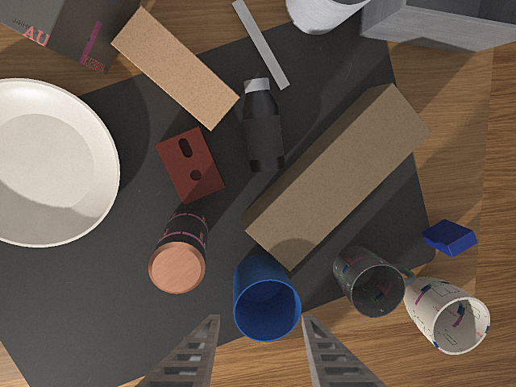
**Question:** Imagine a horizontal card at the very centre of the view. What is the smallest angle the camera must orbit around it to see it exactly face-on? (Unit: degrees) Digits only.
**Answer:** 14

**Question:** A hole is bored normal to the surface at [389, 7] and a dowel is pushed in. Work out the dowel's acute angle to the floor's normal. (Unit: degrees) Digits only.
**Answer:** 90

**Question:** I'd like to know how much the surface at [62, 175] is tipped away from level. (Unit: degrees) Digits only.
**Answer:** 0

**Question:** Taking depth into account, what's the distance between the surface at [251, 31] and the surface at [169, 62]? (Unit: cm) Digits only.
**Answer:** 11.4

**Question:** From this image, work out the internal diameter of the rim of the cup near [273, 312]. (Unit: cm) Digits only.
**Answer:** 7.7

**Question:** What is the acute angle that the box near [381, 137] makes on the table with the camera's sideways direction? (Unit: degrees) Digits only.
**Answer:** 45

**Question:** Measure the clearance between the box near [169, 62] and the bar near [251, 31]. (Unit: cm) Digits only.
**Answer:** 5.3

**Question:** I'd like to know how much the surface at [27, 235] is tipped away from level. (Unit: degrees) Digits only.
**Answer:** 40

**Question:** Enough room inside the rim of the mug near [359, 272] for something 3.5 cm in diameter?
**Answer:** Yes

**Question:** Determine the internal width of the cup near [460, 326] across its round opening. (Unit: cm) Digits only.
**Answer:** 7.7

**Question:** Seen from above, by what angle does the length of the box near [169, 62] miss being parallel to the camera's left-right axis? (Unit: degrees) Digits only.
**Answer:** 42

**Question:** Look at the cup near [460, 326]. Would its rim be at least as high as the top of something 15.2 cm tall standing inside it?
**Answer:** No

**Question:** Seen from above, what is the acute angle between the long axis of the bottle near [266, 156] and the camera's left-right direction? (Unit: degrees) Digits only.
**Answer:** 82

